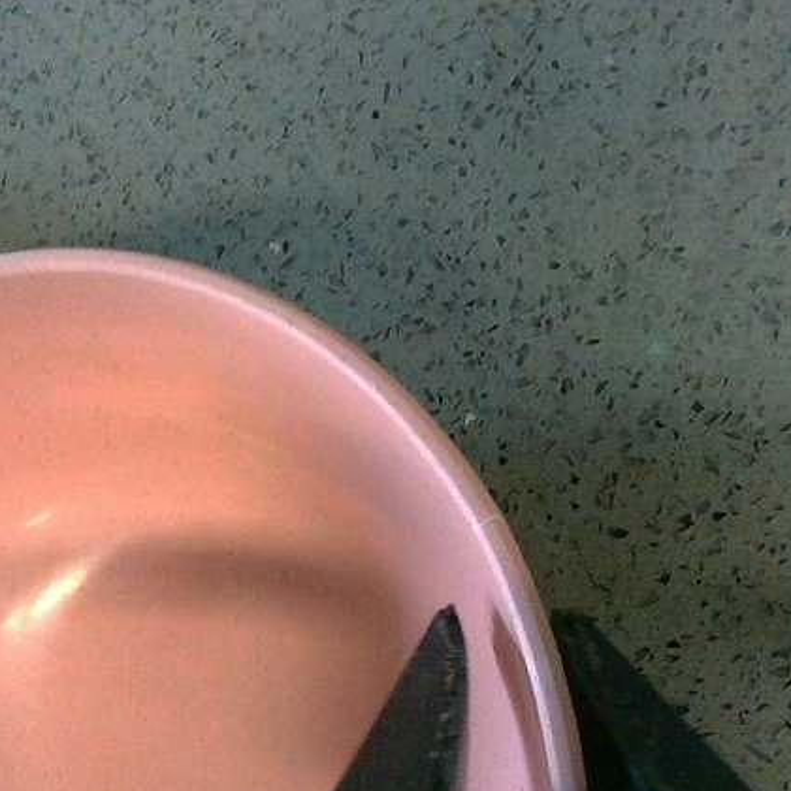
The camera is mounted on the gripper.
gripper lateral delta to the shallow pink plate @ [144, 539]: 5.8 cm to the left
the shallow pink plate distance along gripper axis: 3.5 cm
